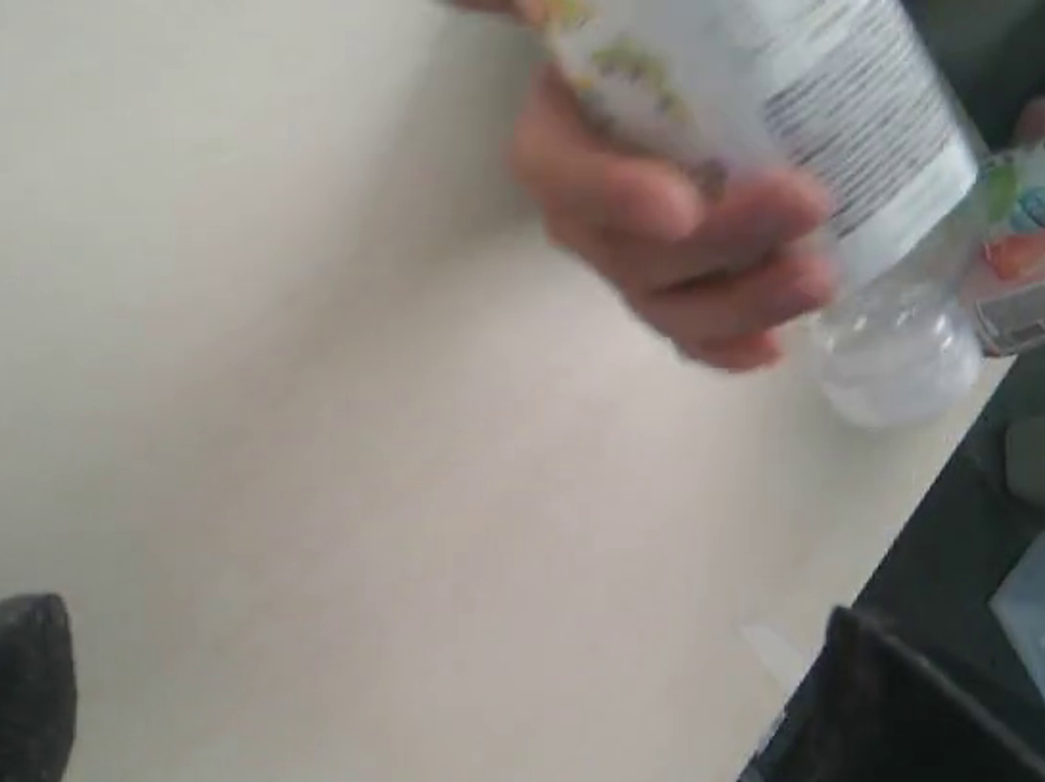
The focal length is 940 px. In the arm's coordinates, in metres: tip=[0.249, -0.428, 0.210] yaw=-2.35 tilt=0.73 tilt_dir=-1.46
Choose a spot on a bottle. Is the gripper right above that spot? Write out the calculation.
Bottle: at (727, 87)
Where the gripper would land: (117, 623)
Error right in the picture ≈ 0.083 m
Error up in the picture ≈ 0.117 m
Picture right, in the arm's axes = (cos(yaw), sin(yaw)) = (cos(-2.35), sin(-2.35)) = (-0.703, -0.711)
Picture up, in the arm's axes = (-sin(yaw), cos(yaw)) = (0.711, -0.703)
Move = error right · picture right + error up · picture up = 0.083 · (-0.703, -0.711) + 0.117 · (0.711, -0.703) = (0.025, -0.141) m
New position = tip + move = (0.249, -0.428) + (0.025, -0.141) = (0.274, -0.569) m
Distance to move = √(0.025² + (-0.141)²) = 0.143 m
Lined up (within 0.02 m)? 0.143 ≥ 0.02, so no
